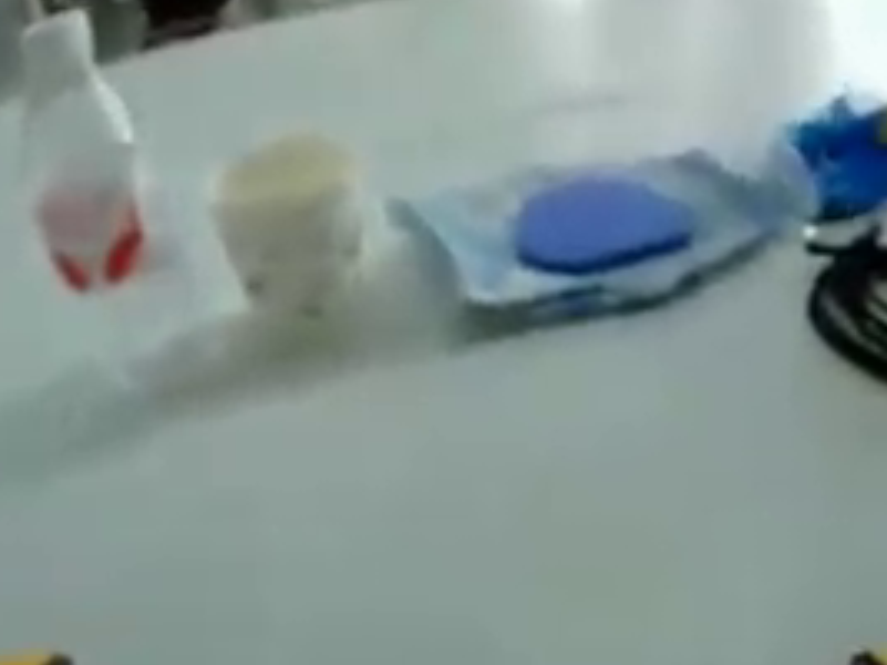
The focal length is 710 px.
Input: After a horizontal flip (left swapped with right), which half of the image would the cup be in, right or left?
Output: right
Input: If a robot sorting these two by position mixed up its rule and ordered them left-to-right instead of right-to-left, which comes first, the bottle at pixel (78, 134) or the cup?
Output: the bottle
Input: What sign is the bottle at pixel (78, 134)'s horizontal offset from centre if leftward counts as positive, positive or negative?
Output: positive
